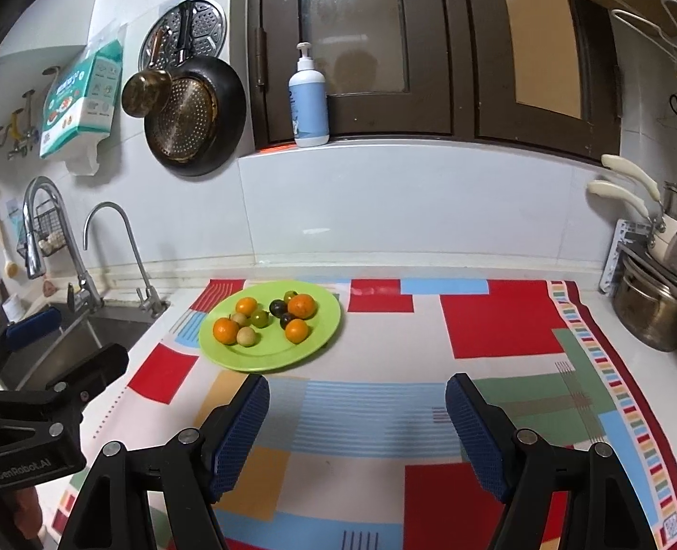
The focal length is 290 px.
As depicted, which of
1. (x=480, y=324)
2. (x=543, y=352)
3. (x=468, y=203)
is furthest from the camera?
(x=468, y=203)

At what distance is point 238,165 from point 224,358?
31.6 centimetres

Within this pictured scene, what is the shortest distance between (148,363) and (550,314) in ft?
2.086

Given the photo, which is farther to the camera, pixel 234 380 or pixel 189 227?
pixel 189 227

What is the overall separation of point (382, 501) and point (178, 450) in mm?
208

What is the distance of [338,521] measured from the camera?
0.584 feet

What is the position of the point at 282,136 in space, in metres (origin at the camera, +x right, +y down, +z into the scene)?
(-0.106, -0.256, 0.492)

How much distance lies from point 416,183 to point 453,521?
1.447 feet

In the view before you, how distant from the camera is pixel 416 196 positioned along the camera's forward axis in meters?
0.443

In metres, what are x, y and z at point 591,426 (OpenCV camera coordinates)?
(0.280, 0.164, 0.200)

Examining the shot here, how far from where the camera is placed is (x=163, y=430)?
0.263m

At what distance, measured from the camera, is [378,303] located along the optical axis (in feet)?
1.515

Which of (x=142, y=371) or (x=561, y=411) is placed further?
(x=142, y=371)

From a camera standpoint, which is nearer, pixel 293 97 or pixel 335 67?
pixel 293 97

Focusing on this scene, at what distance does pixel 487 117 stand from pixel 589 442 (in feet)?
1.672

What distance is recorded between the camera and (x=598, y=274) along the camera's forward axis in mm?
415

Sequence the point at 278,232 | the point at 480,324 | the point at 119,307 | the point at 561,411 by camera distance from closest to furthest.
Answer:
the point at 561,411, the point at 480,324, the point at 278,232, the point at 119,307

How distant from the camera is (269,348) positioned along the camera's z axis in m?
0.381

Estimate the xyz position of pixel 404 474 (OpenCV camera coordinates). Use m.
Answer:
(0.057, 0.178, 0.213)

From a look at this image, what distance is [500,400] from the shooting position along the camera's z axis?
26.7 cm

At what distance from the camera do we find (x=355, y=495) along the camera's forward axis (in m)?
0.199

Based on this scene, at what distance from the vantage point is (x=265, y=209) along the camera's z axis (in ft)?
1.621

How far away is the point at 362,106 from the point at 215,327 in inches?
16.84
